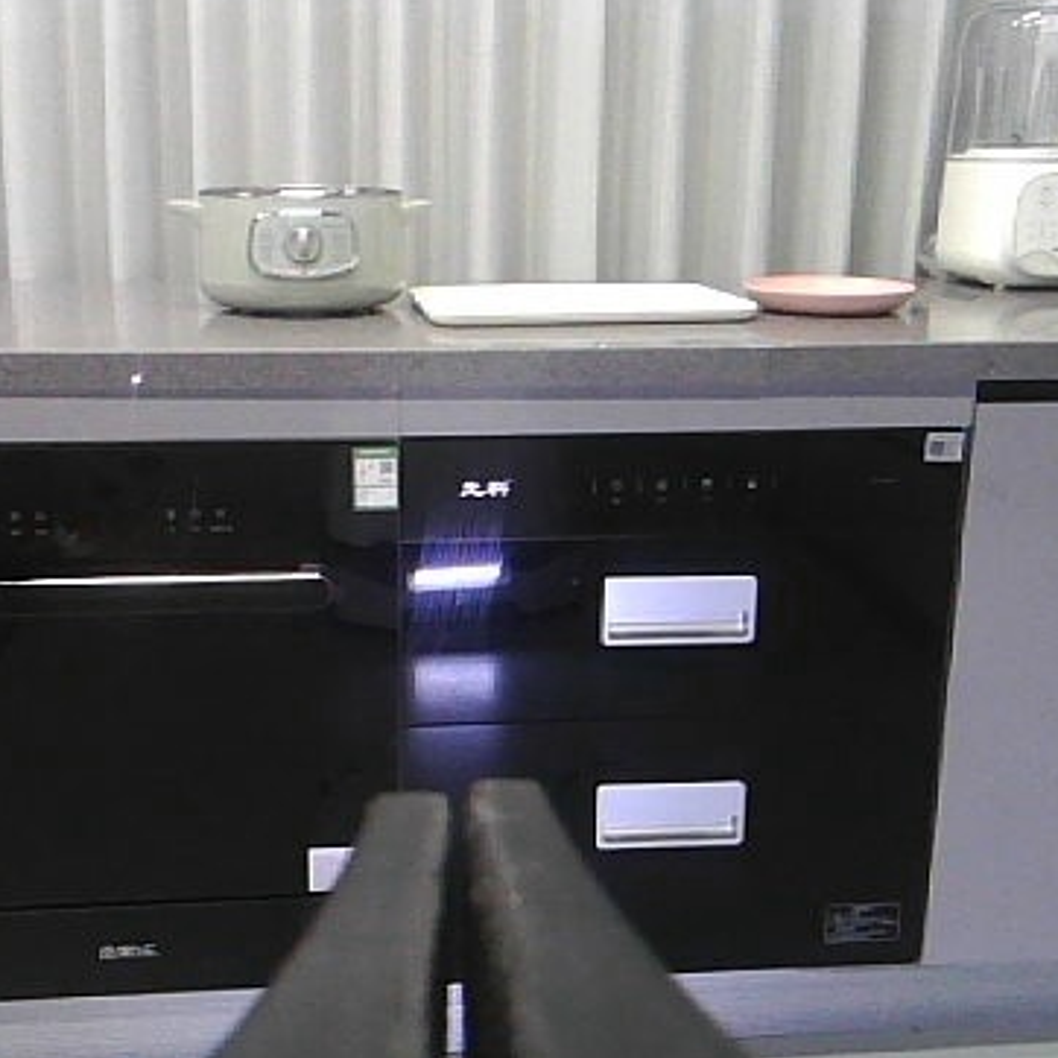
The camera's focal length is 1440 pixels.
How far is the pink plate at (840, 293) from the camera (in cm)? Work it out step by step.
Actual size ≈ 18.1 cm
Edge pixels: (749, 293), (913, 293)
Size in pixels = 913 - 749 = 164 px
Distance from the camera = focal length × actual size / size in pixels = 1440 × 18.1 / 164 = 158.9 cm
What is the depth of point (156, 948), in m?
1.568
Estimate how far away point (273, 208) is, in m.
1.565
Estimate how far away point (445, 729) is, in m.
1.525
